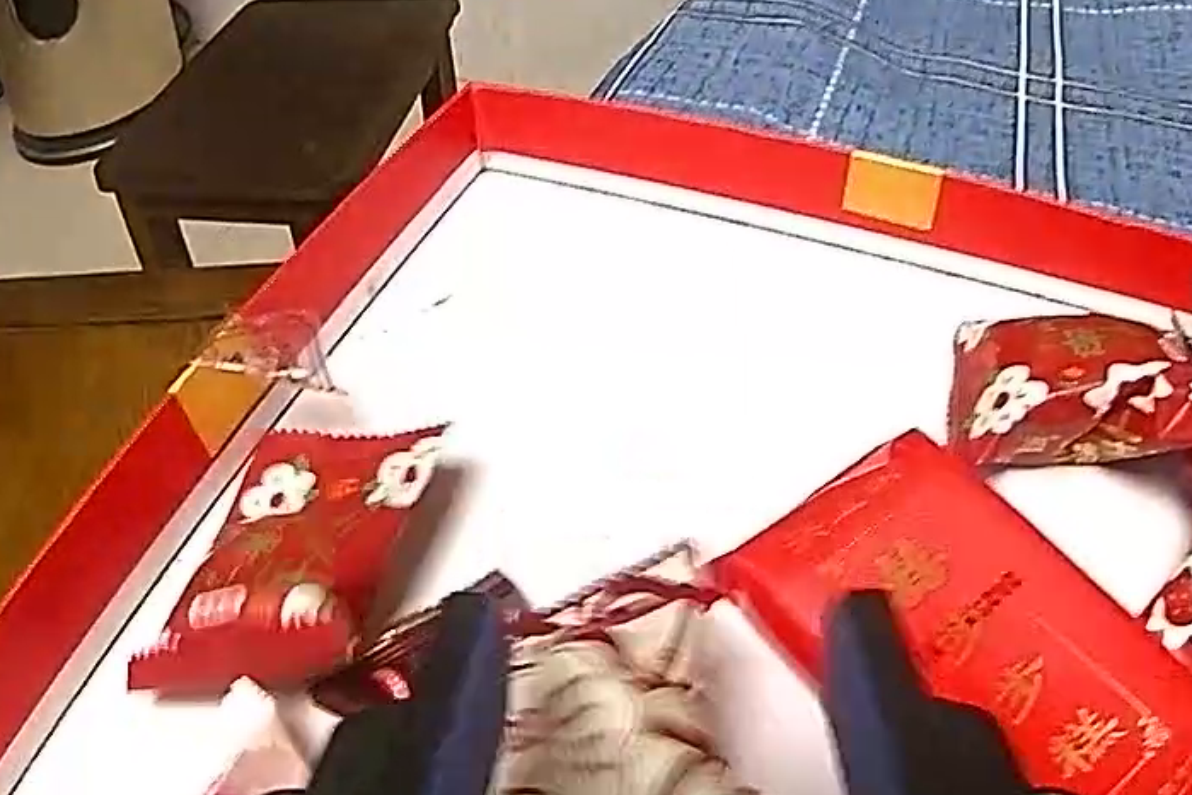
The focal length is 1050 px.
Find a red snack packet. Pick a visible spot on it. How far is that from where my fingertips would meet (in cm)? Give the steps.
Where the fingertips would meet: pixel (661, 621), depth ≈ 13.1 cm
Red snack packet: pixel (1059, 386), depth ≈ 20.4 cm
Ahead = object depth - fingertip depth = 20.4 - 13.1 = 7.3 cm
Right of the fingertips ≈ 8.1 cm
Down from the fingertips ≈ -2.7 cm
Total distance = √(ahead² + right² + down²) = √(7.3² + 8.1² + (-2.7)²) = 11.2 cm
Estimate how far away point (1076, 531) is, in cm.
21.3
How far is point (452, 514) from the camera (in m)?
0.21
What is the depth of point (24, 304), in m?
0.67
